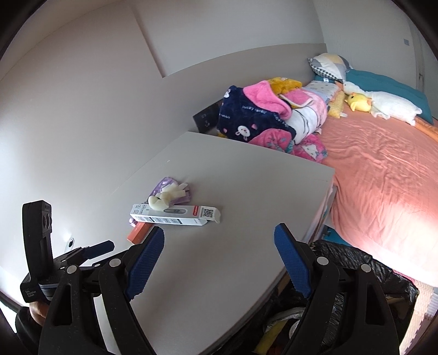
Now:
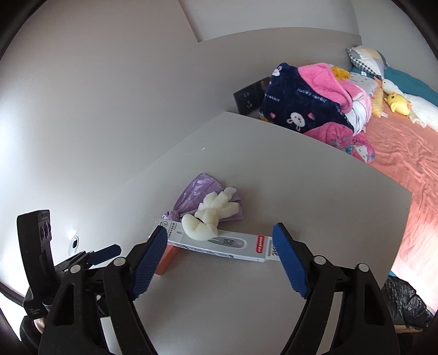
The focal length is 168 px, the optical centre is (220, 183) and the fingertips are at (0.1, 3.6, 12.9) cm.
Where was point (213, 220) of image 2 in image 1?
[166, 197]
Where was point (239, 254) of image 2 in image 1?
[183, 217]
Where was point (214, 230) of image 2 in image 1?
[166, 203]
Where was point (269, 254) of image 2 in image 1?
[201, 216]
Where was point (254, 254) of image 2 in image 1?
[192, 216]
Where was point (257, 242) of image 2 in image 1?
[193, 209]
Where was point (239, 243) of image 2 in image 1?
[183, 211]
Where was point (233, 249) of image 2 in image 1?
[179, 214]
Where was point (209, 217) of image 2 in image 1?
[164, 196]
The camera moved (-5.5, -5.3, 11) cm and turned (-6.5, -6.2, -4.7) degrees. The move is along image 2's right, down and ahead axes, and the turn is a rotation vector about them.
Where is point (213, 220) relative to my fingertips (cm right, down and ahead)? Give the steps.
In image 1: (166, 197)
Lens distortion: small
Without the rotation = (166, 197) rotated by (6.5, 6.2, 4.7) degrees = (185, 174)
Shift in y = 174 - 220 = -46 px
Pixels from centre = 174 - 183 = -9 px
Depth = (focal length × move down - pixels from centre × move ahead) / shift = (168 × (-5.3) - (-9) × 11) / (-46) = (-890.4 - (-99)) / (-46) = -791.4 / (-46) = 17.2 cm
Right of the camera = (x - centre x) × depth / focal length = (213 - 220) × 17.2 / 168 = -0.7 cm
Down from the camera = (y - centre y) × depth / focal length = (220 - 183) × 17.2 / 168 = 3.8 cm
From the fingertips = (right, down, depth) - fingertips = (-0.7, 3.8, 17.2) - (0.1, 3.6, 12.9) = (-0.8, 0.2, 4.3) cm
Between the fingers? no
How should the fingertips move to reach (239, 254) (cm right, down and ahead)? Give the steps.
In image 1: (183, 217)
Lens distortion: small
Without the rotation = (183, 217) rotated by (6.5, 6.2, 4.7) degrees = (200, 195)
Shift in y = 195 - 254 = -59 px
Pixels from centre = 195 - 183 = 12 px
Depth = (focal length × move down - pixels from centre × move ahead) / shift = (168 × (-5.3) - 12 × 11) / (-59) = (-890.4 - 132) / (-59) = -1022.4 / (-59) = 17.3 cm
Right of the camera ≈ 2.2 cm
Down from the camera ≈ 7.8 cm
From the fingertips = (right, down, depth) - fingertips = (2.2, 7.8, 17.3) - (0.1, 3.6, 12.9) = (2.1, 4.2, 4.4) cm
Between the fingers? no
